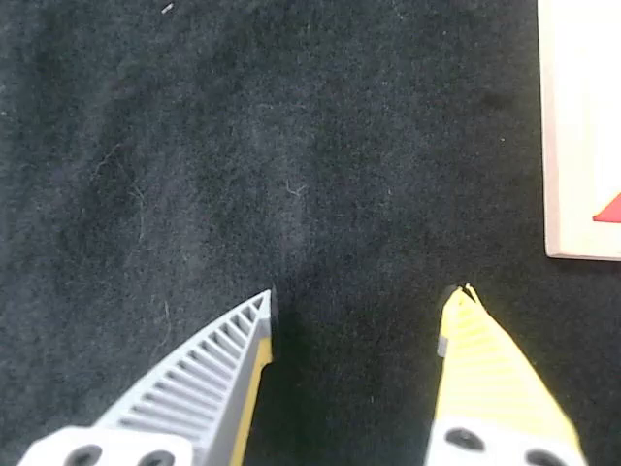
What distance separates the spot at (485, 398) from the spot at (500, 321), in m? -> 0.047 m
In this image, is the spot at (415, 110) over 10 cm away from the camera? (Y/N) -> Y
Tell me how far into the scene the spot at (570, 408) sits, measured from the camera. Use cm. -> 12.9 cm
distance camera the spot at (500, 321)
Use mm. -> 133 mm
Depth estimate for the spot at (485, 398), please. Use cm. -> 9.3 cm
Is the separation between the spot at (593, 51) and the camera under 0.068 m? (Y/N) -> N
